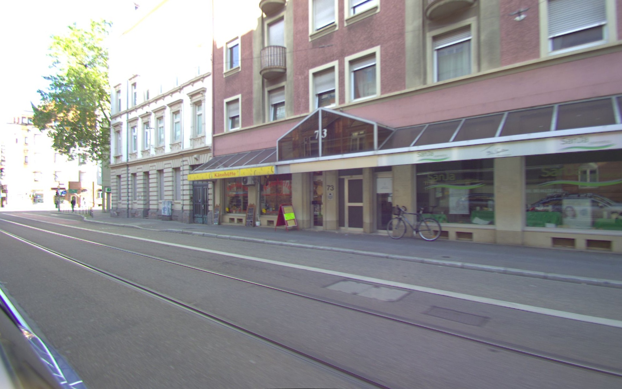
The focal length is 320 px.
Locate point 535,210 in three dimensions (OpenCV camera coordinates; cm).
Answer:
(632, 45, 891)

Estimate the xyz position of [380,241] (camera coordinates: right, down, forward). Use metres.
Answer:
(2.31, 1.47, 10.03)

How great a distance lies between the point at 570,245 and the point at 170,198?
20.8 meters

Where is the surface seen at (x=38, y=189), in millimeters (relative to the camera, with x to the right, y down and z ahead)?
(-52824, -785, 63760)

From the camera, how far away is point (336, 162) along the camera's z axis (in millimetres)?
11037

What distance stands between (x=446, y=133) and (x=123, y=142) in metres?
25.8

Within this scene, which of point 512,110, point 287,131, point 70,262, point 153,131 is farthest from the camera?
point 153,131

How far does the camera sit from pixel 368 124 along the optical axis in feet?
38.9

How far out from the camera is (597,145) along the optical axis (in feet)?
22.0

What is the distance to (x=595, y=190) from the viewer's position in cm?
1181

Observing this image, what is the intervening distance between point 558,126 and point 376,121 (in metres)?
4.67

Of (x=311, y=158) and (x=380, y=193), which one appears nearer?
(x=311, y=158)

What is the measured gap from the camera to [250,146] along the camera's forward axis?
16259 millimetres

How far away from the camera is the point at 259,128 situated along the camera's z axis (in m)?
15.8

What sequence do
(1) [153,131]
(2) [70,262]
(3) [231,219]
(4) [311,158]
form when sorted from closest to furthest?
1. (2) [70,262]
2. (4) [311,158]
3. (3) [231,219]
4. (1) [153,131]

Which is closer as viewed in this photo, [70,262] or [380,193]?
[70,262]

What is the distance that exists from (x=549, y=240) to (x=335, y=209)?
280 inches

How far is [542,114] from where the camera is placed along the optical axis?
27.8 ft

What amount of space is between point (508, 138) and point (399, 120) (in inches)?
154

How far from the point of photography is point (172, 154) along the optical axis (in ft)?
69.4

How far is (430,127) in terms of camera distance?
1015cm

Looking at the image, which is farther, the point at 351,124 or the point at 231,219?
the point at 231,219

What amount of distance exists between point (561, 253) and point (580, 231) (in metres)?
0.99
